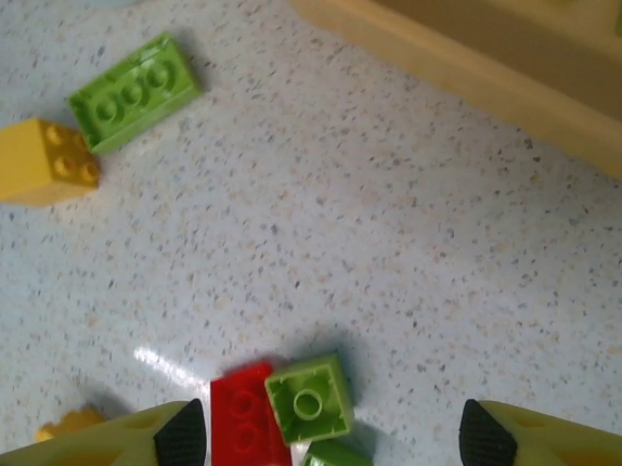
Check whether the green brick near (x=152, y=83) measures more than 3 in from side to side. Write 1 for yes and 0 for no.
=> 0
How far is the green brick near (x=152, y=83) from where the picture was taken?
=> Approximately 20.9 cm.
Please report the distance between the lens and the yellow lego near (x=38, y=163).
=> Approximately 19.8 cm.
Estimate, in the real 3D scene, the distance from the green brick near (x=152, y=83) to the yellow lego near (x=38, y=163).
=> Approximately 6.5 cm.
